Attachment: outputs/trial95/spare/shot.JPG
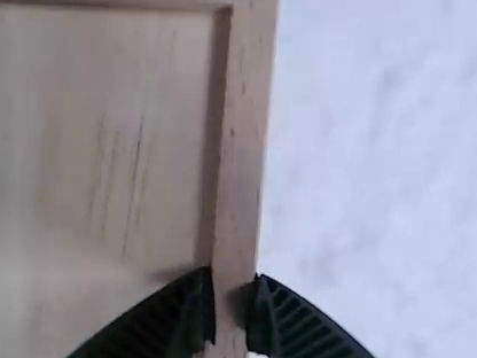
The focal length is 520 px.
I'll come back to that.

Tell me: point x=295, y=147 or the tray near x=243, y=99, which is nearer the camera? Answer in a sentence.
That would be the tray near x=243, y=99.
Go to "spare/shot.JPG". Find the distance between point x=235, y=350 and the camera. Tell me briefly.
Roughly 13.1 cm.
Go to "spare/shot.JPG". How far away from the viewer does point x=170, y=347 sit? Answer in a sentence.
It's roughly 10.0 cm from the lens.
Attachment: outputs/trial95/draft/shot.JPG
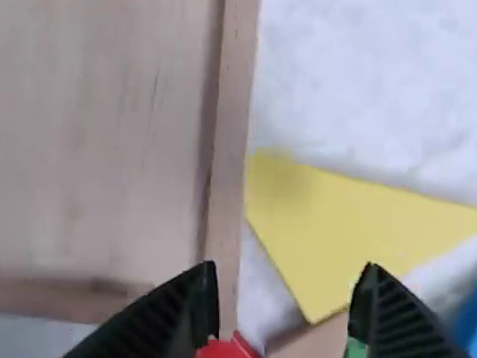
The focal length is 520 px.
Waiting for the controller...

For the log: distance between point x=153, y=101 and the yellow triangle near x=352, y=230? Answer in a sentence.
The distance is about 7.7 cm.
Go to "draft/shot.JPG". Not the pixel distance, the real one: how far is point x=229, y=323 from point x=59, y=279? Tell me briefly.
Straight line: 6.0 cm.
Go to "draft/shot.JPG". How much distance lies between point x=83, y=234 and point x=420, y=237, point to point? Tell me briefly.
approx 11.1 cm
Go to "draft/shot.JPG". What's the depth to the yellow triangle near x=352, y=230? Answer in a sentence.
Its depth is about 16.8 cm.
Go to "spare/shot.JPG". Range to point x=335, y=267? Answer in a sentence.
I'd estimate 16.2 cm.
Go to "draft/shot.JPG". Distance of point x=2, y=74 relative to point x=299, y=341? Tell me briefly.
Roughly 13.3 cm.
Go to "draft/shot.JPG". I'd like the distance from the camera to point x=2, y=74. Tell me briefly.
17.3 cm.
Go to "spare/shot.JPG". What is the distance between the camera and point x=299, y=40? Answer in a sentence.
That's 14.2 cm.
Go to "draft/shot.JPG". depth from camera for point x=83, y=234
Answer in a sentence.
The camera is 17.4 cm from point x=83, y=234.
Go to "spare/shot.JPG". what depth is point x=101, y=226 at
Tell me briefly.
Close to 13.7 cm.
